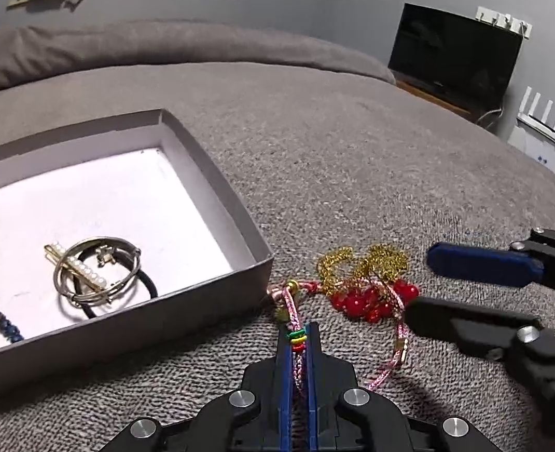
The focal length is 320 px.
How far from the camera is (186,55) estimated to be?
2.295ft

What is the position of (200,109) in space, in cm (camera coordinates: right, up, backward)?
(-10.3, 15.4, -39.6)

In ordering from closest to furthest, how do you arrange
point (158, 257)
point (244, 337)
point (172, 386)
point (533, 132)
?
point (172, 386), point (244, 337), point (158, 257), point (533, 132)

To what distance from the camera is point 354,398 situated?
7.2 cm

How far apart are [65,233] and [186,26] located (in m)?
0.77

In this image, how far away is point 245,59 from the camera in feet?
2.55

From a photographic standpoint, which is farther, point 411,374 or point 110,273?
point 110,273

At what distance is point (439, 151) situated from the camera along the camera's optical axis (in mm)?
411

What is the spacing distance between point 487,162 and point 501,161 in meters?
0.07

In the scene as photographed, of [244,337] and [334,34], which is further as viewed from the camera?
[334,34]

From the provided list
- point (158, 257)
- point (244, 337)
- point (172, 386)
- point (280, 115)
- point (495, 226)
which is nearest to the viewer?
point (172, 386)

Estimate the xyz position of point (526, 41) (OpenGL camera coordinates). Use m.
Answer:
(1.196, 0.972, -1.022)

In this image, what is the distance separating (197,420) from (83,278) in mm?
110

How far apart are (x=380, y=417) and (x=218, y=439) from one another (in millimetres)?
39

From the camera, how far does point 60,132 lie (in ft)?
0.68

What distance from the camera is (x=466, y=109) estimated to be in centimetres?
133.1

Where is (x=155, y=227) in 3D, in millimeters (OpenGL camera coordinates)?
(-74, 0, -186)

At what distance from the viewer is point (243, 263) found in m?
0.16

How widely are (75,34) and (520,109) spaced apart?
1.72 m

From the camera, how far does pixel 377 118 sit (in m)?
0.49

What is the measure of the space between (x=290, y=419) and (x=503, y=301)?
0.18m

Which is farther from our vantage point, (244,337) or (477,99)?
(477,99)

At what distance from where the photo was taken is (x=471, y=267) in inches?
5.16
